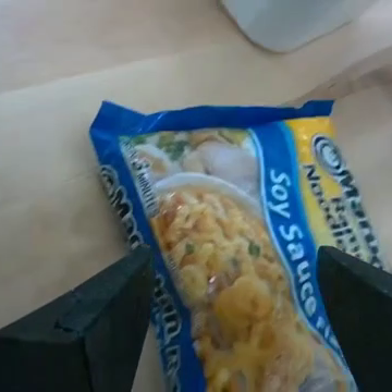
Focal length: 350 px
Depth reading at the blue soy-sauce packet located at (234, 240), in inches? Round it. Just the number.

5

